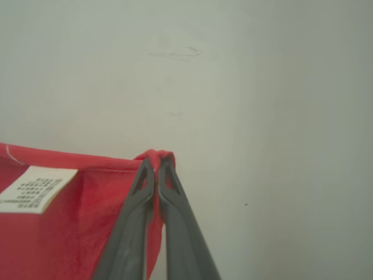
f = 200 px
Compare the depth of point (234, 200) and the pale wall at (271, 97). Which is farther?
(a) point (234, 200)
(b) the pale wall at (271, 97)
a
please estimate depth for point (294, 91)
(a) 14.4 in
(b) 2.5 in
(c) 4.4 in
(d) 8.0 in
a
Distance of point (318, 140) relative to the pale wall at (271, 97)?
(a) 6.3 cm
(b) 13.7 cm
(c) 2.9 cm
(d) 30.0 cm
b
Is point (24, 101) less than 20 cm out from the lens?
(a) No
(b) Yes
a
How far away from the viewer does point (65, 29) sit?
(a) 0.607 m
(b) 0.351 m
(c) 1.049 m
b
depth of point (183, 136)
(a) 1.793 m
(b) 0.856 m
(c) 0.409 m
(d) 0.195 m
c
